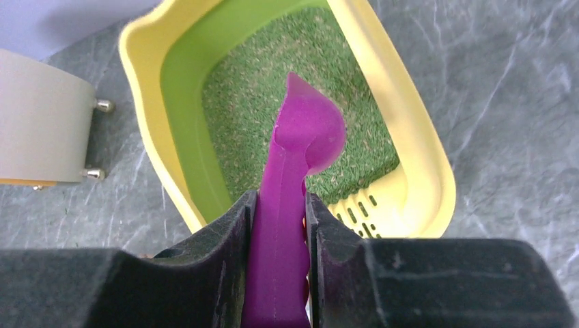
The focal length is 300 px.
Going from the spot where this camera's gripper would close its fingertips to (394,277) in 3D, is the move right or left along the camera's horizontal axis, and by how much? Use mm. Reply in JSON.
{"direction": "right", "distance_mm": 17}

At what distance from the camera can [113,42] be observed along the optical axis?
569 millimetres

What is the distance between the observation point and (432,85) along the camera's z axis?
0.347 m

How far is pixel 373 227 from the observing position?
0.269m

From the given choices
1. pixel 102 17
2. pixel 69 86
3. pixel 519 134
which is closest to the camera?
pixel 519 134

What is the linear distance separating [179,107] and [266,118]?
0.407ft

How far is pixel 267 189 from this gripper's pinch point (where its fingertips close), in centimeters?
1.4

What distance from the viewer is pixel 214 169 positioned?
0.419m

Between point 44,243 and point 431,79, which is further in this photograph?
point 44,243

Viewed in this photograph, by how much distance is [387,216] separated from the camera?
263 mm

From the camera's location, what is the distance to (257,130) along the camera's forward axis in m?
0.401

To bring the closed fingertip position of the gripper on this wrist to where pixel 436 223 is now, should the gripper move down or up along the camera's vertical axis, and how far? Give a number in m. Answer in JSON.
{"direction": "down", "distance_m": 0.034}

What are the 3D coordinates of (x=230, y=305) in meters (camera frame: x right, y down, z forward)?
(-0.018, 0.039, 0.080)

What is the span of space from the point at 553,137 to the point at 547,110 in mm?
28

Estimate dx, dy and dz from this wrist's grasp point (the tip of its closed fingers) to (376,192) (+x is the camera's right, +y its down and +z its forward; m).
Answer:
(0.082, 0.009, 0.128)

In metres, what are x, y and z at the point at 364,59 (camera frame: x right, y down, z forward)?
(0.057, -0.083, 0.238)

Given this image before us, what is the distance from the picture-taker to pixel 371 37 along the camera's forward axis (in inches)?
9.75

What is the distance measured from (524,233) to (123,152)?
0.593 meters

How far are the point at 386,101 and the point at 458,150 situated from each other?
0.467 feet

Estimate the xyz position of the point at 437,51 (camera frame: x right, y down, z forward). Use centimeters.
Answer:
(16.9, -13.1, 34.8)

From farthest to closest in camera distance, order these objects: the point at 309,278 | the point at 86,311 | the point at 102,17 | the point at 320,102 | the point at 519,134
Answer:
the point at 102,17
the point at 519,134
the point at 320,102
the point at 309,278
the point at 86,311

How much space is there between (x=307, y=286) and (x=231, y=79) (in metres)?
0.372

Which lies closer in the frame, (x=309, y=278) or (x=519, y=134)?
(x=309, y=278)

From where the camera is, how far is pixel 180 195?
30.9 centimetres

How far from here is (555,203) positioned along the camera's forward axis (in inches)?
11.52

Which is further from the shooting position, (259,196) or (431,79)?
(431,79)

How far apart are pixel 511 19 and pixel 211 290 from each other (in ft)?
1.346
